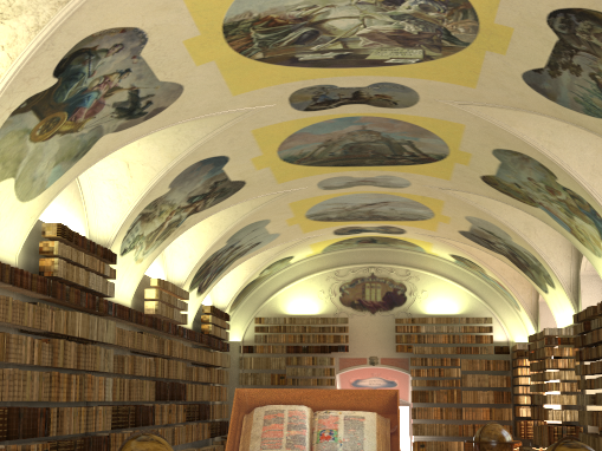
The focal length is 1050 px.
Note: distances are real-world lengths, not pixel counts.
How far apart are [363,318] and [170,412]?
13267 millimetres

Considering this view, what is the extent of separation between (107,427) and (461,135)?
919cm

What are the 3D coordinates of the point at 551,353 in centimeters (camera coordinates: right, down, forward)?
(657, 337, 2812)

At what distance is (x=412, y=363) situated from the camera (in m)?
37.4

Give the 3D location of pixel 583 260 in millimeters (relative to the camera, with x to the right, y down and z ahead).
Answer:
(7394, 905, 28027)

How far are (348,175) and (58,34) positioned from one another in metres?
13.9

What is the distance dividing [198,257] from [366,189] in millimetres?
5035

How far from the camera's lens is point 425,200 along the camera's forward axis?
29.0 meters

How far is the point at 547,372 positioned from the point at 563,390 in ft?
1.98

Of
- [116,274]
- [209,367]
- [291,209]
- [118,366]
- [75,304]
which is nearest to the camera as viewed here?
[75,304]

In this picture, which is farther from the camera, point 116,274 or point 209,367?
point 209,367

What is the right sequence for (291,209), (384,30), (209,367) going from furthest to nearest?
(209,367) > (291,209) > (384,30)

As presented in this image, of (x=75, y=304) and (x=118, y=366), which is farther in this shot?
(x=118, y=366)

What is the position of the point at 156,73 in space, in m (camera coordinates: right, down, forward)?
(-2.25, -2.37, 16.20)

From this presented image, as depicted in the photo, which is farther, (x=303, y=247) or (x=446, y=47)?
(x=303, y=247)

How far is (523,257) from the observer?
99.8ft

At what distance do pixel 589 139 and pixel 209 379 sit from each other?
16490 mm

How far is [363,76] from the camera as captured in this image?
18437 mm

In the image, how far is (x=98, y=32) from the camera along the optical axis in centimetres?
1394

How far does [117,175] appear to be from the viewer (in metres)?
21.0

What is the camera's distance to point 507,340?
125ft

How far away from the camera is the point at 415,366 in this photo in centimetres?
3820

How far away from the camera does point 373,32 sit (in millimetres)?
16220
